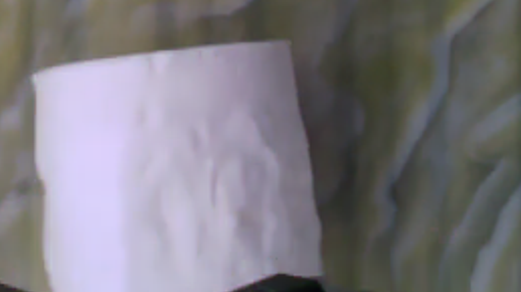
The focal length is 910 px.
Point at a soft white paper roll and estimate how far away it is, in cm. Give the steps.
Position in the image: (174, 152)
Opposite edges: (45, 202), (310, 167)
Size in pixels = √((310 - 45)² + (202 - 167)²) = 267 px
Real size ≈ 9.8 cm
Distance from the camera = focal length · real size / size in pixels = 910 · 9.8 / 267 = 33.4 cm
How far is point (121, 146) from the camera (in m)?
0.310
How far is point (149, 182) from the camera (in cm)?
30.8
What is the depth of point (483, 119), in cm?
40.1
